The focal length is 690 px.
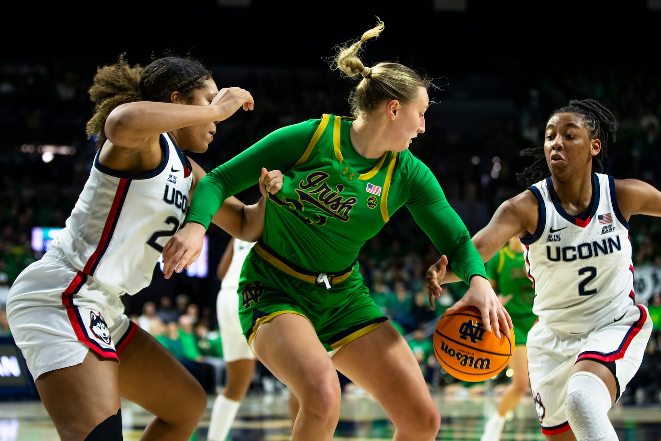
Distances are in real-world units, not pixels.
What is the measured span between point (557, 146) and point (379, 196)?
43.2 inches

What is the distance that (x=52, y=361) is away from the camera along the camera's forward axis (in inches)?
105

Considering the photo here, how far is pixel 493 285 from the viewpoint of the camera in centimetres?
723

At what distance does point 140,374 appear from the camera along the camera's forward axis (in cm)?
309

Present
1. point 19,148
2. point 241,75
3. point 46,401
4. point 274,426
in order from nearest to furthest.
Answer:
point 46,401 < point 274,426 < point 19,148 < point 241,75

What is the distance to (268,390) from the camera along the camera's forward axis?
11.6 m

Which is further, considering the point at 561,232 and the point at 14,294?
the point at 561,232

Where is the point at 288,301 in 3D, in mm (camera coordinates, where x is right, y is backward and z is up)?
(-200, -3266, -382)

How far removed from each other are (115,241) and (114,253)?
0.17 ft

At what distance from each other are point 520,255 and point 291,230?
4.23 metres

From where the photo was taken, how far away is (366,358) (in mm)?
3227

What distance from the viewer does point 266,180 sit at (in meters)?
3.12

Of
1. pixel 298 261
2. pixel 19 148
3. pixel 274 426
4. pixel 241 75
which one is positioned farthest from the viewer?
pixel 241 75

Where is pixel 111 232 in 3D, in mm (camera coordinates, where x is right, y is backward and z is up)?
(-906, -2859, -50)

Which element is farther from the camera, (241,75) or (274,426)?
(241,75)

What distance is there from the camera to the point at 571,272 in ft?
11.7

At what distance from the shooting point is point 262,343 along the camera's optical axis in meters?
3.11

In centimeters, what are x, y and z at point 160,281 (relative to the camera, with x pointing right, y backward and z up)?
(-365, -1480, -131)

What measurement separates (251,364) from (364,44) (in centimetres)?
286

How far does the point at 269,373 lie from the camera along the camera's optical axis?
11930 mm

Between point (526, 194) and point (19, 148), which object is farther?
point (19, 148)

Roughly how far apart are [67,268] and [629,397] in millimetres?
9641

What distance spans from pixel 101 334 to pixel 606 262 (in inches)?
97.1
